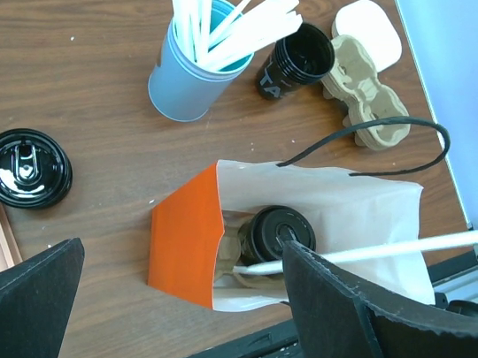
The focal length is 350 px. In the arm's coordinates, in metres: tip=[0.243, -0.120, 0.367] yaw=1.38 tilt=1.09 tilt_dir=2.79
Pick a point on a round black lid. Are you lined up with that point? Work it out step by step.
Round black lid: pixel (26, 173)
Going straight down, the gripper lands at: (113, 261)
Error right in the picture ≈ -0.110 m
Error up in the picture ≈ 0.095 m
Picture right, in the arm's axes = (cos(yaw), sin(yaw)) = (cos(1.38), sin(1.38)) = (0.190, 0.982)
Picture up, in the arm's axes = (-sin(yaw), cos(yaw)) = (-0.982, 0.190)
Move = error right × picture right + error up × picture up = -0.110 × (0.190, 0.982) + 0.095 × (-0.982, 0.190) = (-0.114, -0.090) m
Target = tip + move = (0.243, -0.120) + (-0.114, -0.090) = (0.129, -0.210) m
Distance to move = √((-0.114)² + (-0.090)²) = 0.145 m
Lined up (within 0.02 m)? 0.145 ≥ 0.02, so no
